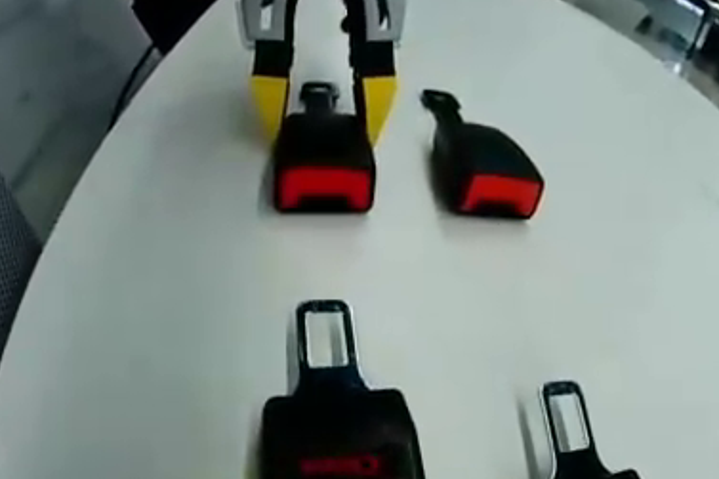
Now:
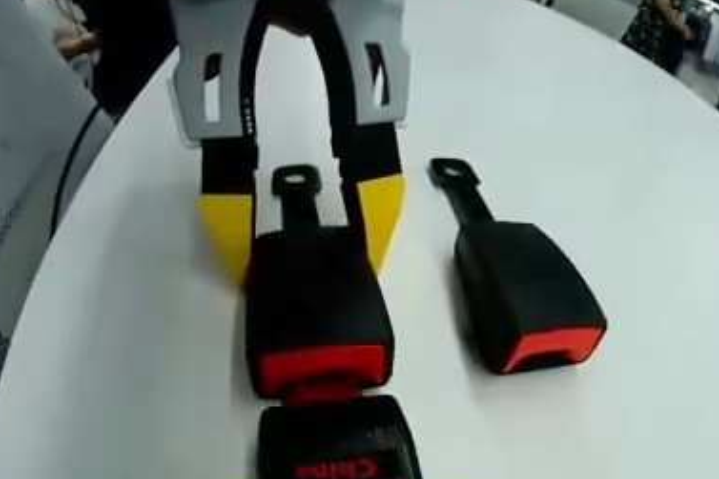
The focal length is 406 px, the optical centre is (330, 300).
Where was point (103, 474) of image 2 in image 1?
[149, 261]
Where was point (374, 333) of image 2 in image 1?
[364, 166]
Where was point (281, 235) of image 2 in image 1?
[304, 115]
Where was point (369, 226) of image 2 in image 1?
[369, 108]
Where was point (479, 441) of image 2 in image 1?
[443, 254]
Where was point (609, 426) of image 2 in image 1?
[554, 269]
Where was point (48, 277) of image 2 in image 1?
[111, 148]
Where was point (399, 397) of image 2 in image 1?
[383, 220]
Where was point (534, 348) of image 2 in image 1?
[486, 190]
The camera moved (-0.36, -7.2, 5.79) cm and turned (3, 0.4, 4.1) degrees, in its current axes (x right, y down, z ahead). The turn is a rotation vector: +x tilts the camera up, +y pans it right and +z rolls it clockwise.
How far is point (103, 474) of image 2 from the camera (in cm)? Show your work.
Match in image 1: (149, 261)
Lens distortion: too large to triangulate
Depth ~ 13.2 cm
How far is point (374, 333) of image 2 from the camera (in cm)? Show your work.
Match in image 1: (364, 166)
Lens distortion: too large to triangulate
Depth ~ 13.9 cm
